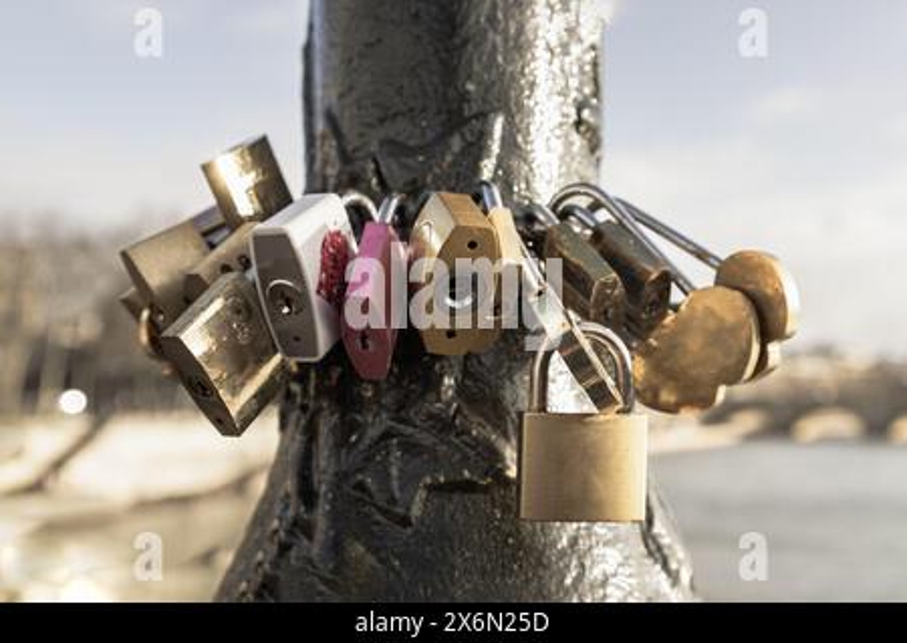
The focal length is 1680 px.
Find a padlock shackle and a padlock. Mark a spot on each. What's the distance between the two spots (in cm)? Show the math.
Padlock shackle: pixel (623, 222), depth: about 56.9 cm
Padlock: pixel (583, 450), depth: about 51.1 cm
Difference in the image plane: about 7.5 cm
Depth difference = 56.9 - 51.1 = 5.8 cm
Distance = sqrt(difference in the image plane^2 + depth difference^2) = sqrt(7.5^2 + 5.8^2) = 9.5 cm
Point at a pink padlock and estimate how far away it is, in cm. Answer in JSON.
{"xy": [375, 295], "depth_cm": 53.0}
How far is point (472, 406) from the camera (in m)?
0.556
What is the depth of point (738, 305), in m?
0.545
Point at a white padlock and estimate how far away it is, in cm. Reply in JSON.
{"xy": [305, 273], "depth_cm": 52.6}
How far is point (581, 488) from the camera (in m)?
0.510
